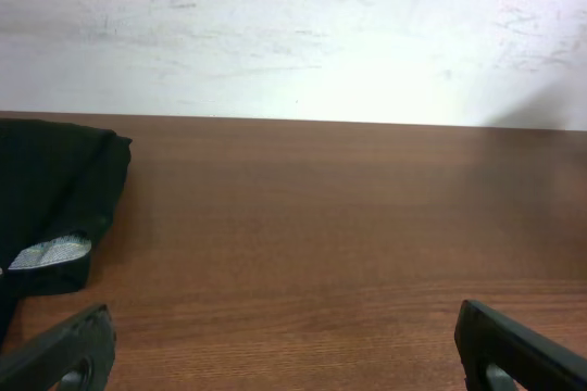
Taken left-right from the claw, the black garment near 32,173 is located 9 inches to the left.
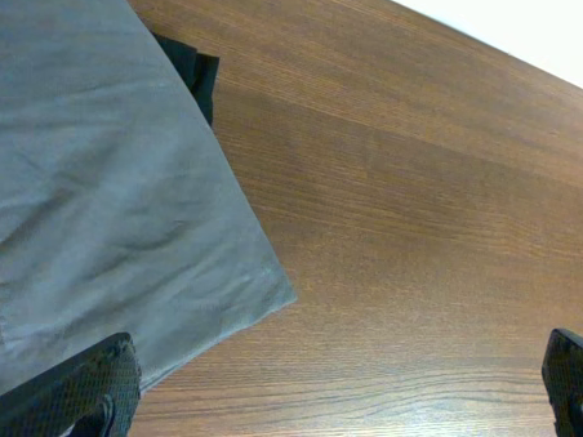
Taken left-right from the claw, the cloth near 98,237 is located 5 inches to the left.
